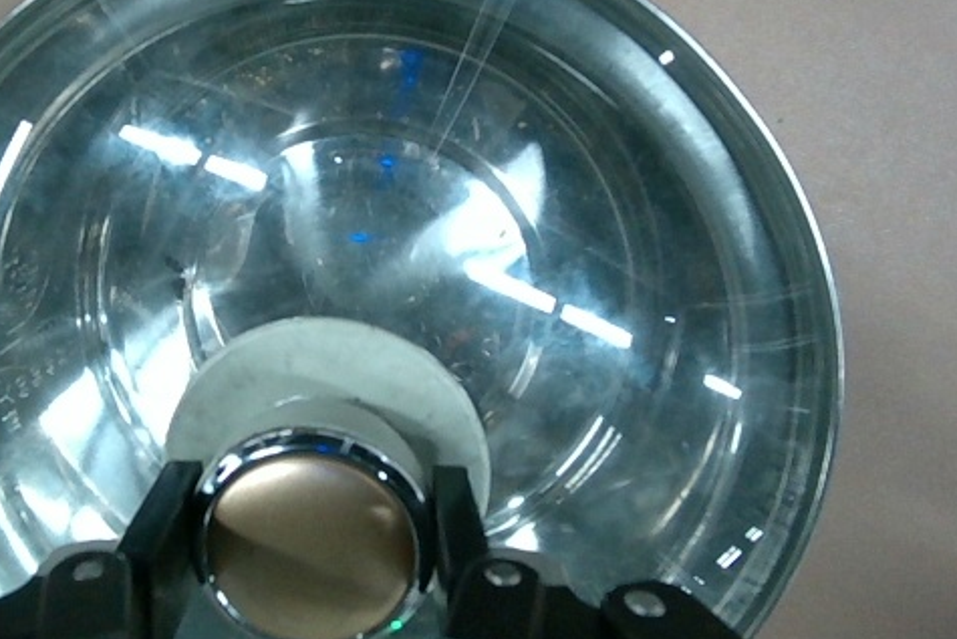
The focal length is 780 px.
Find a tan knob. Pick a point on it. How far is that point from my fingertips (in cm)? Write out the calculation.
Where the fingertips would meet: at (315, 533), depth ~ 16.4 cm
Tan knob: at (311, 537), depth ~ 13.7 cm
Ahead = object depth - fingertip depth = 13.7 - 16.4 = -2.7 cm
Right of the fingertips ~ 0.1 cm
Down from the fingertips ~ -1.0 cm
Straight-line distance = sqrt(ahead**2 + right**2 + down**2) = sqrt((-2.7)**2 + 0.1**2 + (-1.0)**2) = 2.9 cm
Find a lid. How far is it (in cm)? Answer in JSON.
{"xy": [359, 210], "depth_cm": 26.3}
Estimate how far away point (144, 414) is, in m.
0.248
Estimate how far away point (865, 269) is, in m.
0.309
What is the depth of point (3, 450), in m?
0.223
